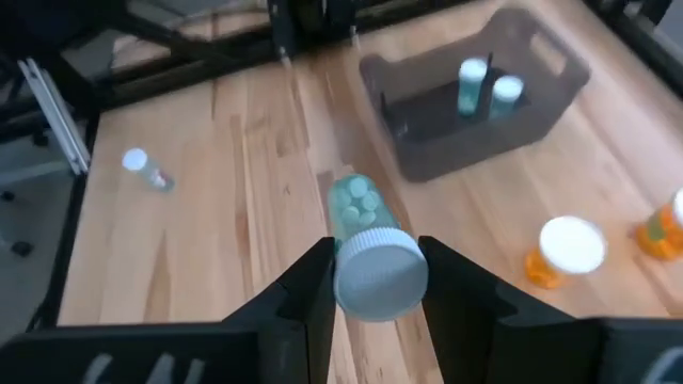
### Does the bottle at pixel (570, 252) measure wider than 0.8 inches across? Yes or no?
Yes.

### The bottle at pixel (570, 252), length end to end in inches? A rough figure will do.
From one end to the other, the bottle at pixel (570, 252) is roughly 3 inches.

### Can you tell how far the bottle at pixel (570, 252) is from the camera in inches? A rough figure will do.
From where the picture was taken, the bottle at pixel (570, 252) is about 10 inches away.

